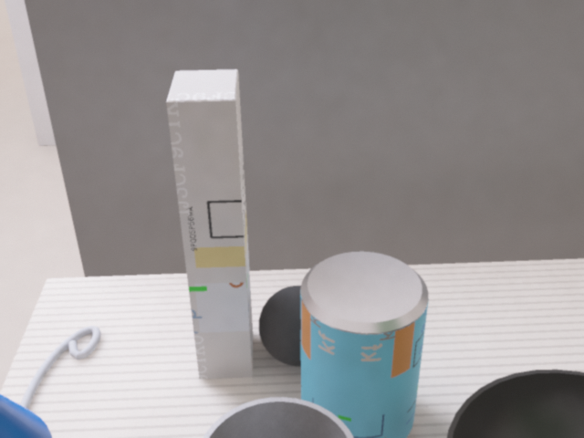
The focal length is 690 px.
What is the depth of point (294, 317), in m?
0.465
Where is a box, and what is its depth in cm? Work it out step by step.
Location: (213, 217)
Opposite edges: (180, 226), (245, 222)
Apparent size = √((245 − 180)² + (226 − 222)²) = 65 px
True size ≈ 3.9 cm
Distance = focal length × true size / apparent size = 690 × 3.9 / 65 = 41.4 cm
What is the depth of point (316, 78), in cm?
63.8
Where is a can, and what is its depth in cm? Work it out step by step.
Location: (363, 341)
Opposite edges: (301, 344), (422, 344)
Apparent size = 422 − 301 = 121 px
True size ≈ 7.0 cm
Distance = focal length × true size / apparent size = 690 × 7.0 / 121 = 39.9 cm
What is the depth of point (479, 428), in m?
0.413
